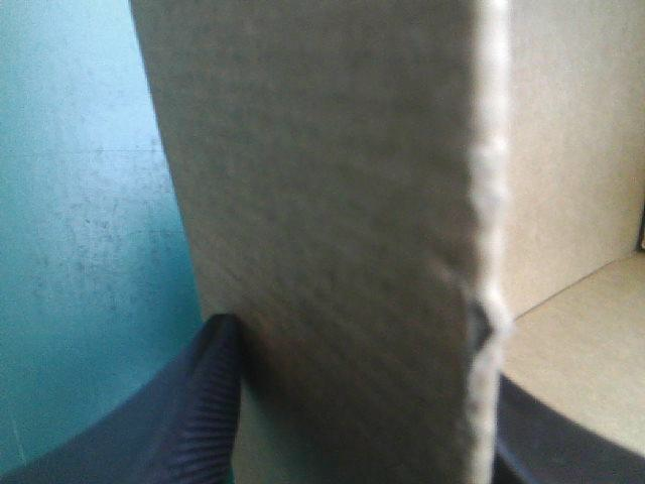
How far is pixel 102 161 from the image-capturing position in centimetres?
31.2

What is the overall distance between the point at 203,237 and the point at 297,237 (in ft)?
0.150

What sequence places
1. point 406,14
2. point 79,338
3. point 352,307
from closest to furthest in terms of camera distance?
point 406,14 → point 352,307 → point 79,338

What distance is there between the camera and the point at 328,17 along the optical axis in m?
0.060

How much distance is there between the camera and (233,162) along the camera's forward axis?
9.2 cm

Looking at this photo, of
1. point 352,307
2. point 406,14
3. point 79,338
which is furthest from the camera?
point 79,338

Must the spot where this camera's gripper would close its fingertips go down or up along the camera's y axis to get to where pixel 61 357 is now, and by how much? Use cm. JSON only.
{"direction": "down", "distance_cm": 4.9}

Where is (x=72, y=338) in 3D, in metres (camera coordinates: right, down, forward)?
(-0.143, 0.070, 0.292)

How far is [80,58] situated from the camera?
317 mm

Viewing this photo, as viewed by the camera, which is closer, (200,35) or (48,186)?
(200,35)

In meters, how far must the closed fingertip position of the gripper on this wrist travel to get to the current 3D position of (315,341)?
0.038

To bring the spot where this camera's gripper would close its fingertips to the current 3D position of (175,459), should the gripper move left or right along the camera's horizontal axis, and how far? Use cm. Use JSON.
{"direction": "left", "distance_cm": 2.1}

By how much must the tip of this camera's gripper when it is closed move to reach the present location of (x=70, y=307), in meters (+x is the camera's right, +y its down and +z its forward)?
(-0.147, 0.021, 0.174)

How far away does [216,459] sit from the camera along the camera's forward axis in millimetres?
94

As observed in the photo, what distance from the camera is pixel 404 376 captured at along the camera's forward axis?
68 mm

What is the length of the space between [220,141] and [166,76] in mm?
26

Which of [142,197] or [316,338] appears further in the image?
[142,197]

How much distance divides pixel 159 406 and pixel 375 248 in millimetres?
43

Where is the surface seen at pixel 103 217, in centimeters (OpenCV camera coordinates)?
(-13.2, 0.0, 30.7)

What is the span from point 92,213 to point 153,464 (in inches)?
10.71

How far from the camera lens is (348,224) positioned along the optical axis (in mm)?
68

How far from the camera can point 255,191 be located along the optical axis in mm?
87

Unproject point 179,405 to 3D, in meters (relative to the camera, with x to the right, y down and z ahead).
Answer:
(-0.022, 0.029, 0.078)

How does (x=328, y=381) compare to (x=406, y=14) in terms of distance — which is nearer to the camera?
(x=406, y=14)

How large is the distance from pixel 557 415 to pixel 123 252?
283mm

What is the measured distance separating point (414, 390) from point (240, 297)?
0.051 metres

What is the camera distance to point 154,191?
0.321 metres
